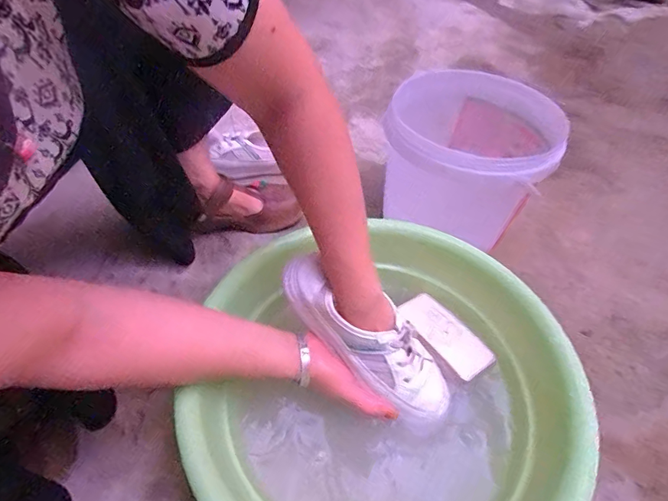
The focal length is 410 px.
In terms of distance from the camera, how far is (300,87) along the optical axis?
0.994 ft

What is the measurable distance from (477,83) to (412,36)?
72.8cm

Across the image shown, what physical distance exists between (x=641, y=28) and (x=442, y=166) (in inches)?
50.03

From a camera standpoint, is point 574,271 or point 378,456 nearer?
point 378,456

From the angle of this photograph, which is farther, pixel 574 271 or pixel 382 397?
pixel 574 271

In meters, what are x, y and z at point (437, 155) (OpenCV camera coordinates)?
(0.129, -0.118, 0.509)

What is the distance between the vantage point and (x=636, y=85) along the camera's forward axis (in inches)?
43.87

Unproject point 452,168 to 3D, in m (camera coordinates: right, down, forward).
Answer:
(0.147, -0.102, 0.509)

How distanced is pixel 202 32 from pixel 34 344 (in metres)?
0.215

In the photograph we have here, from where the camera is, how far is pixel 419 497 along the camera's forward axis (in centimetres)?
38.5

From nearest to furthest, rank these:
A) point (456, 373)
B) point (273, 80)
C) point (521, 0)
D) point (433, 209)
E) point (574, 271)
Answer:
point (273, 80) < point (456, 373) < point (433, 209) < point (574, 271) < point (521, 0)

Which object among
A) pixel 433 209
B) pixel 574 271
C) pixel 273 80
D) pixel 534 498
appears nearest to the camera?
pixel 273 80

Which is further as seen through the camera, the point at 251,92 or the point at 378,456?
the point at 378,456

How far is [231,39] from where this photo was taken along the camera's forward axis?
0.253m

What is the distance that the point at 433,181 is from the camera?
1.769ft

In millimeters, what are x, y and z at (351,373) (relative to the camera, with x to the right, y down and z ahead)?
(18, 129, 426)

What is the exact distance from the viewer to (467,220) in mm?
593

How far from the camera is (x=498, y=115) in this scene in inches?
26.00

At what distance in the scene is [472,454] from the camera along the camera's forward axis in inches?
16.12

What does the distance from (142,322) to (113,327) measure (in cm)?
2.3

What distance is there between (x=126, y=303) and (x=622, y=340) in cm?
62.9

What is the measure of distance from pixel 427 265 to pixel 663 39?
4.319 feet

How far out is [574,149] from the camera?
0.870m
